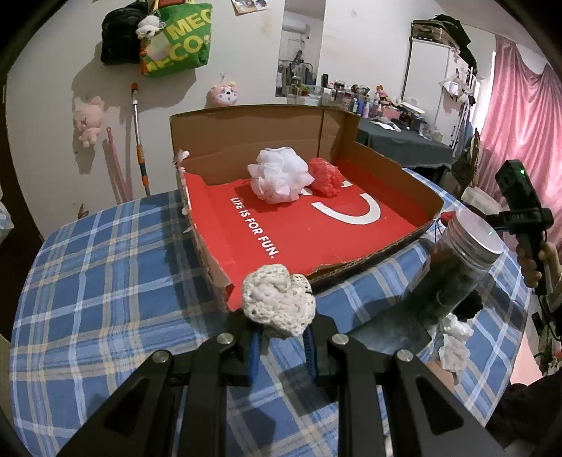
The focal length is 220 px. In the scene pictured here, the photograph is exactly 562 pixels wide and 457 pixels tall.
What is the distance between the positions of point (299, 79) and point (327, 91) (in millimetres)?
199

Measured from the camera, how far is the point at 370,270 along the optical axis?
9.25 inches

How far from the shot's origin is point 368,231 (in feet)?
0.98

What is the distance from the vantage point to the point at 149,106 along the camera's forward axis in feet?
2.59

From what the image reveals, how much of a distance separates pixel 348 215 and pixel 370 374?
290mm

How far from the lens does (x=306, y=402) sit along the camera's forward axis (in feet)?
0.44

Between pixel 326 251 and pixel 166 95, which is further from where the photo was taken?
pixel 166 95

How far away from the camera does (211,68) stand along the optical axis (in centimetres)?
81.5

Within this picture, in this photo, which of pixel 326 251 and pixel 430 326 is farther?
pixel 326 251

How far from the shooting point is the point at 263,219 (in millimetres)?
295

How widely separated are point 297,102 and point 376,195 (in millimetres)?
1099

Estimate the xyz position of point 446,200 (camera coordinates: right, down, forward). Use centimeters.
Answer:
(42.4, -11.2, 42.8)

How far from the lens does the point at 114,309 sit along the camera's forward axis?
16.9 cm

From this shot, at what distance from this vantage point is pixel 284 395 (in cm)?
13.9

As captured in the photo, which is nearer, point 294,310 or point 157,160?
point 294,310

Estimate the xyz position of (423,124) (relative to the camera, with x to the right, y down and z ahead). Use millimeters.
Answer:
(1053, -883, 1161)

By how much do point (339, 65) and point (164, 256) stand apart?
1.61m
